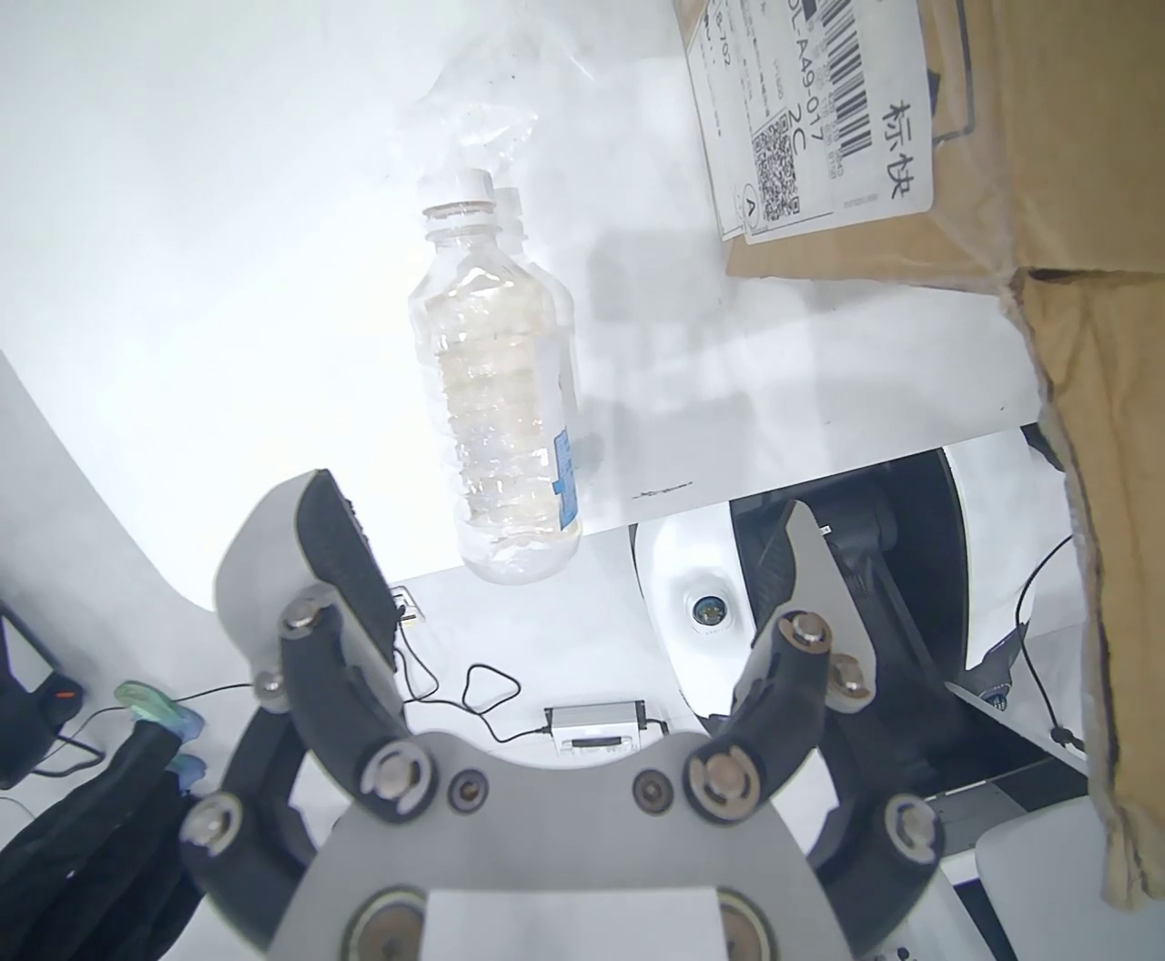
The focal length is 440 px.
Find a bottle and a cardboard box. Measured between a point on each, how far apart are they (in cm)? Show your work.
Bottle: at (499, 509), depth ≈ 21.0 cm
Cardboard box: at (1005, 235), depth ≈ 6.1 cm
Gap across the image ≈ 11.2 cm
Depth gap = 21.0 - 6.1 = 14.9 cm
Straight-line distance = √(gap across the image² + depth gap²) = √(11.2² + 14.9²) = 18.6 cm
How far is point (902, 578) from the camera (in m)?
0.68
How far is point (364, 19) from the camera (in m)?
0.17
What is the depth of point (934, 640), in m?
0.68
